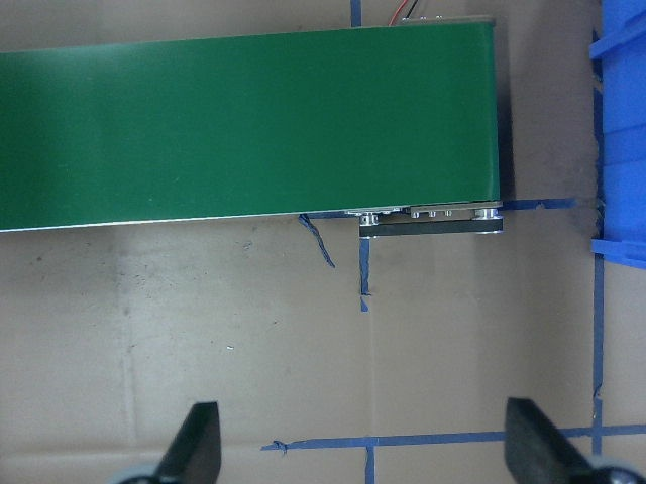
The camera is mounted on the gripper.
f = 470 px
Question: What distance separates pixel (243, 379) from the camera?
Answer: The depth is 48.4 cm.

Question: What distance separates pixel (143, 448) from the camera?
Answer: The depth is 48.9 cm.

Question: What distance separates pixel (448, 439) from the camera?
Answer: The depth is 49.0 cm.

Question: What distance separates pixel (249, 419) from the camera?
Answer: The depth is 48.7 cm.

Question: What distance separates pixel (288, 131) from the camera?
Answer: The depth is 39.6 cm.

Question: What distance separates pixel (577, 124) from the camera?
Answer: The depth is 46.6 cm.

